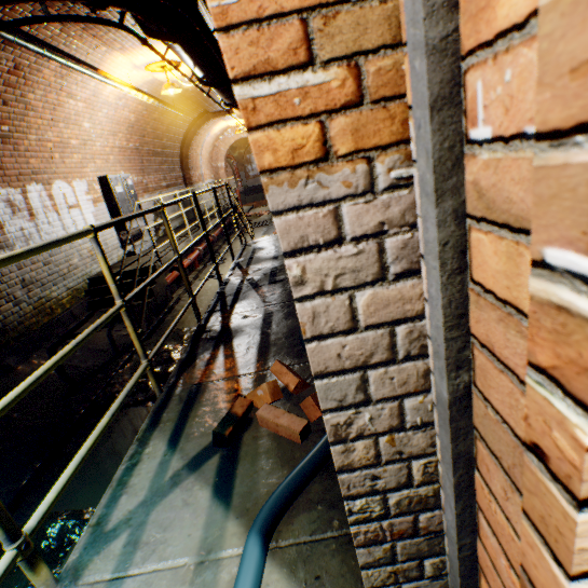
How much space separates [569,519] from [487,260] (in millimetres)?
299

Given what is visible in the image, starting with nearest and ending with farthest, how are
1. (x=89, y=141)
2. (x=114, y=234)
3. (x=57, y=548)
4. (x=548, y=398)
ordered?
(x=548, y=398)
(x=57, y=548)
(x=89, y=141)
(x=114, y=234)

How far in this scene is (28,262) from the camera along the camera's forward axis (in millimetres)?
5778

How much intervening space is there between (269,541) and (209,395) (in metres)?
1.19

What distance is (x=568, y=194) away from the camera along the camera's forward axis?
258 mm

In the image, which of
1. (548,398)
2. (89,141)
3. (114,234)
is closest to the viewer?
(548,398)

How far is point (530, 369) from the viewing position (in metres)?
0.36

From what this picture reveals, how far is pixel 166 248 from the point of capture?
28.6 feet

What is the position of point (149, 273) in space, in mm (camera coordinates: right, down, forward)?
(-2775, -398, 6772)

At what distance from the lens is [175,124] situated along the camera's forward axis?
40.3 feet

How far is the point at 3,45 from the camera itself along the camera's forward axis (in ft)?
15.6

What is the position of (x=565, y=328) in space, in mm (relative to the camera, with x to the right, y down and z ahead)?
(236, 30, 290)

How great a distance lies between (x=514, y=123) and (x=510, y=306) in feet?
0.69

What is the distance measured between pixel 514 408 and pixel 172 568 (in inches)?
59.4

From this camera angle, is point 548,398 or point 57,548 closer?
point 548,398

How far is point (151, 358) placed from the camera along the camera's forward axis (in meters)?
2.54

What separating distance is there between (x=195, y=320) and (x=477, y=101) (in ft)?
21.2

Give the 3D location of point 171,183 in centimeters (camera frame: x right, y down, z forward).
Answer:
(-456, -410, 1303)

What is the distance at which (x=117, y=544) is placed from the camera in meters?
1.53

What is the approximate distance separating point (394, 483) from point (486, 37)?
0.92 metres

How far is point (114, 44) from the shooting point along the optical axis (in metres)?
5.91

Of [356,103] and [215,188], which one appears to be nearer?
[356,103]

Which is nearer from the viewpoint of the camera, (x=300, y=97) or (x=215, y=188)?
(x=300, y=97)
